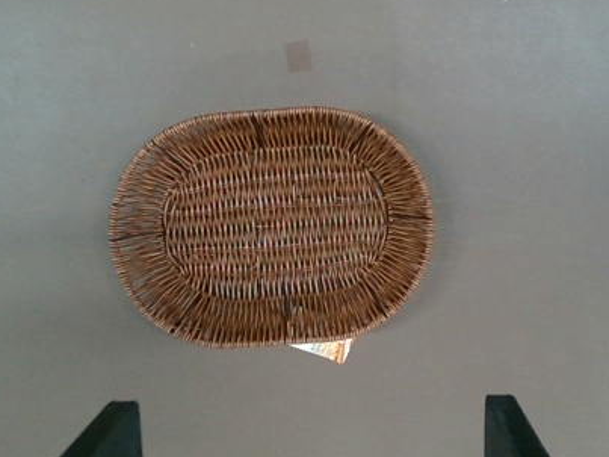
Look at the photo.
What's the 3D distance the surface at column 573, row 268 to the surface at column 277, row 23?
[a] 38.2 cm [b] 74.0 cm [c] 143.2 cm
[a]
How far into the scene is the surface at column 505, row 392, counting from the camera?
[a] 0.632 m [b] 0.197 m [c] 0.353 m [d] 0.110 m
[a]
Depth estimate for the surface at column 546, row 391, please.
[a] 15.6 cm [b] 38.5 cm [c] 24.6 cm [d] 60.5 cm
[d]
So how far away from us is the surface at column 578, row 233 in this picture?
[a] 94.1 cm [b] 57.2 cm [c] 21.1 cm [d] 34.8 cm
[b]
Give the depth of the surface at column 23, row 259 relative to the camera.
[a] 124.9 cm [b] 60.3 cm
[b]
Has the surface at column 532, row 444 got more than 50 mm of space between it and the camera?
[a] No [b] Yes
[b]
